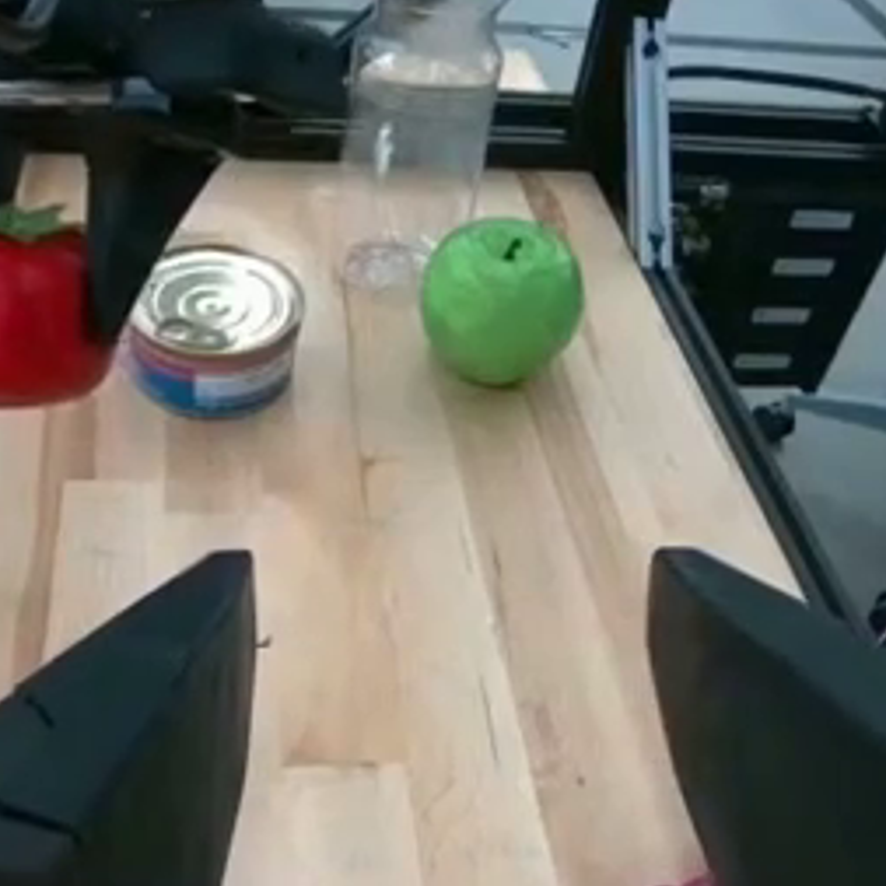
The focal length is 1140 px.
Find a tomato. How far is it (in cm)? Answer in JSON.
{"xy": [19, 313], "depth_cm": 34.5}
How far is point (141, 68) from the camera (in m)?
0.319
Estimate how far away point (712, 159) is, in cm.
75.9
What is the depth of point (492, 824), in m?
0.395
